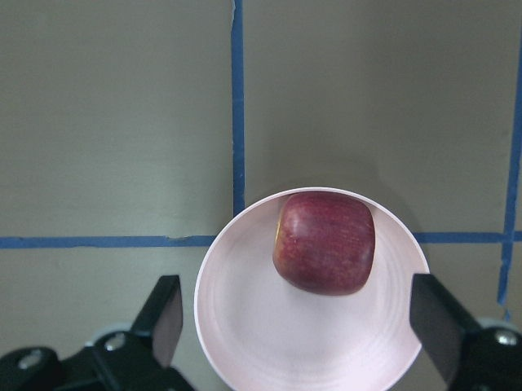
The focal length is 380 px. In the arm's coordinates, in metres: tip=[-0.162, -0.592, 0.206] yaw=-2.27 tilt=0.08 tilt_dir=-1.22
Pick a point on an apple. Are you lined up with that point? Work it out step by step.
Apple: pixel (325, 236)
Spot straight below the gripper: (281, 228)
Offset right in the picture ≈ 0.029 m
Offset up in the picture ≈ -0.003 m
Picture right, in the arm's axes = (cos(yaw), sin(yaw)) = (cos(-2.27), sin(-2.27)) = (-0.644, -0.765)
Picture up, in the arm's axes = (-sin(yaw), cos(yaw)) = (0.765, -0.644)
Move = offset right × picture right + offset up × picture up = 0.029 × (-0.644, -0.765) + (-0.003) × (0.765, -0.644) = (-0.021, -0.020) m
Goal = tip + move = (-0.162, -0.592) + (-0.021, -0.020) = (-0.183, -0.612) m
Length of the move = √((-0.021)² + (-0.020)²) = 0.029 m
Lined up (within 0.02 m)? 0.029 ≥ 0.02, so no
